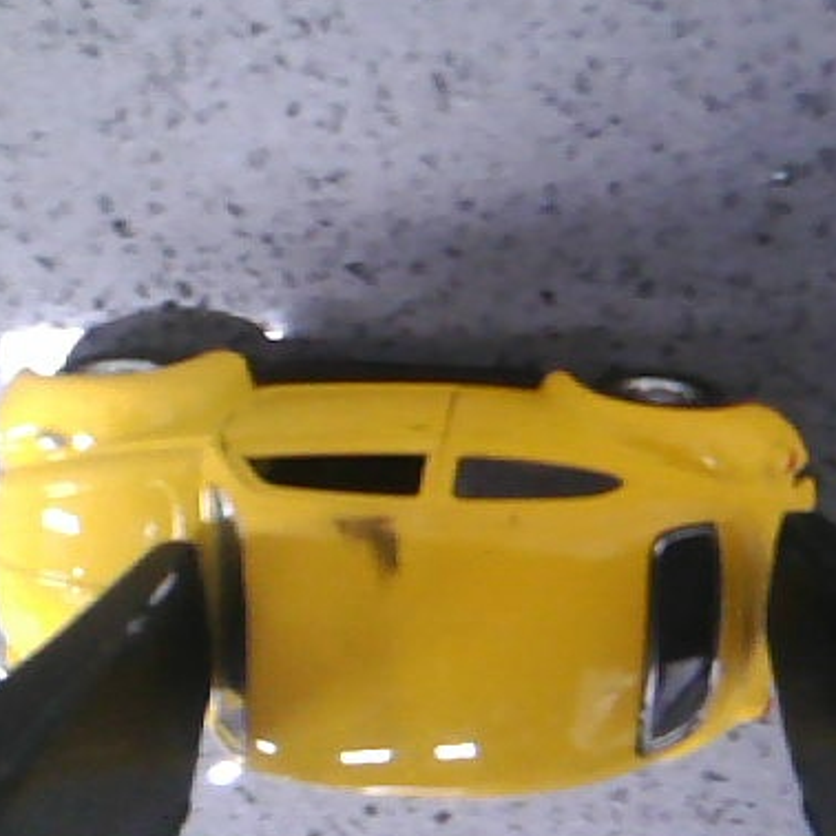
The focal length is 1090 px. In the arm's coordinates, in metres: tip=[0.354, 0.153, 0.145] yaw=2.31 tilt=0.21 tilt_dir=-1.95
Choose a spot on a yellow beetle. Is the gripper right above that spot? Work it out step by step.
Yellow beetle: pixel (483, 587)
Where the gripper would land: (507, 611)
Error right in the image ≈ -0.002 m
Error up in the image ≈ 0.006 m
Image right, in the arm's axes = (cos(yaw), sin(yaw)) = (cos(2.31), sin(2.31)) = (-0.674, 0.739)
Image up, in the arm's axes = (-sin(yaw), cos(yaw)) = (-0.739, -0.674)
Move = error right × image right + error up × image up = -0.002 × (-0.674, 0.739) + 0.006 × (-0.739, -0.674) = (-0.003, -0.006) m
Goal = tip + move = (0.354, 0.153) + (-0.003, -0.006) = (0.351, 0.147) m
Distance to move = √((-0.003)² + (-0.006)²) = 0.007 m
Lined up (within 0.02 m)? 0.007 < 0.02, so yes
